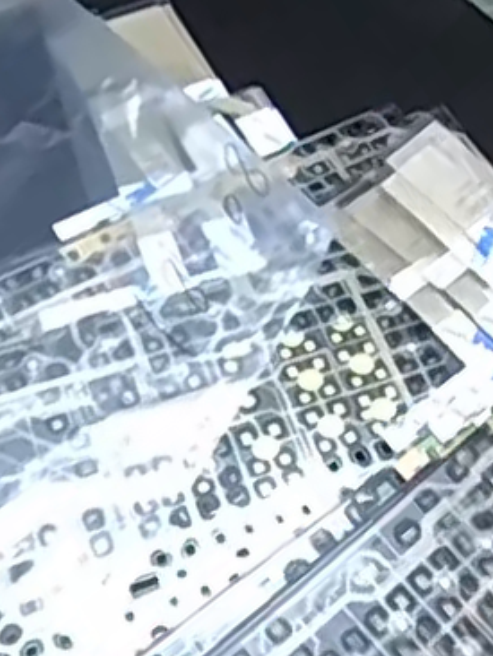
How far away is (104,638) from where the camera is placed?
1.061 feet

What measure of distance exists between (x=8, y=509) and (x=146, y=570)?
0.048 metres

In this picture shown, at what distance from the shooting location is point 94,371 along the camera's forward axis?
376 millimetres

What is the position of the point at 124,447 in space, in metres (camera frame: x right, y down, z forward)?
(-0.039, 0.038, 0.358)

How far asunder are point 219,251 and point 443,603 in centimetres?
15.1

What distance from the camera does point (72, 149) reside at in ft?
1.433

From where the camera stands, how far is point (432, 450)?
355 mm

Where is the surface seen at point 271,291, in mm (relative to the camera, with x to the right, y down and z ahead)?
(9, -13, 390)

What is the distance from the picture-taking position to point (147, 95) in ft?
1.457

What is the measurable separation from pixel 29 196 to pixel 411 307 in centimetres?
15.3

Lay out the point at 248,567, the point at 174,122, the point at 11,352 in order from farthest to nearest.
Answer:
the point at 174,122, the point at 11,352, the point at 248,567

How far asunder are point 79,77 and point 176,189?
0.076 m

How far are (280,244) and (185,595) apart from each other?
136mm

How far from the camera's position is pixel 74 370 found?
376 mm

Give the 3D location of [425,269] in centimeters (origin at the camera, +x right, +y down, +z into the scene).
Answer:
(6.5, -2.1, 38.7)

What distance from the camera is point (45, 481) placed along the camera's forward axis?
1.155ft

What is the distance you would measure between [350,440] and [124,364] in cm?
8.2

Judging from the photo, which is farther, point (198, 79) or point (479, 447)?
point (198, 79)

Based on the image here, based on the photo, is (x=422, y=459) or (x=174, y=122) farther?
(x=174, y=122)

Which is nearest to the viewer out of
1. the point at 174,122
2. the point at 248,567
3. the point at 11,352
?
the point at 248,567

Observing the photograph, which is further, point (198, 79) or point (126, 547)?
point (198, 79)

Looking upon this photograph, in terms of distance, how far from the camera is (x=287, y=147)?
431mm

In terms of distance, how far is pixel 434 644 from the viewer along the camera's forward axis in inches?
12.69
